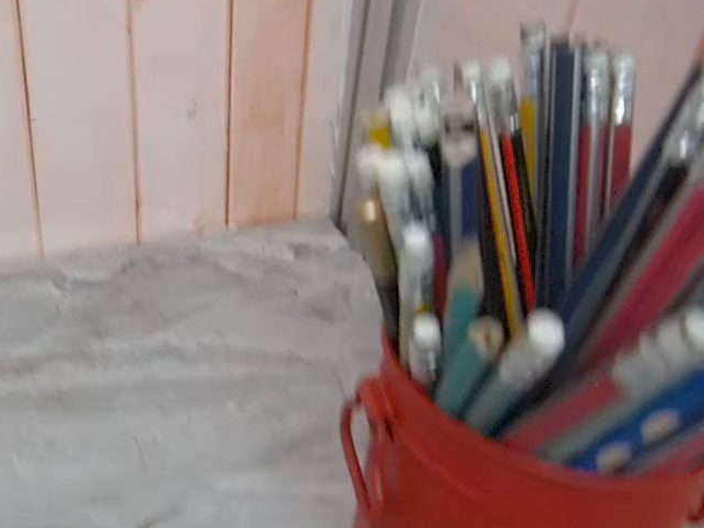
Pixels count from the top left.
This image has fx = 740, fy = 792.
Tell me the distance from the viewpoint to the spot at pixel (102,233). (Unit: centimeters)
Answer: about 48.4 cm
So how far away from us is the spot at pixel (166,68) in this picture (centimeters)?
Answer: about 46.1 cm
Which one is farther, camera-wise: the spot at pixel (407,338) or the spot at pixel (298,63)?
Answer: the spot at pixel (298,63)
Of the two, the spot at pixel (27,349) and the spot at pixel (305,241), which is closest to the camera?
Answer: the spot at pixel (27,349)
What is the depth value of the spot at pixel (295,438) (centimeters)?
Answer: about 35.0 cm
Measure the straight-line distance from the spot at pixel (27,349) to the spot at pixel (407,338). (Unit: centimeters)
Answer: about 26.6 cm
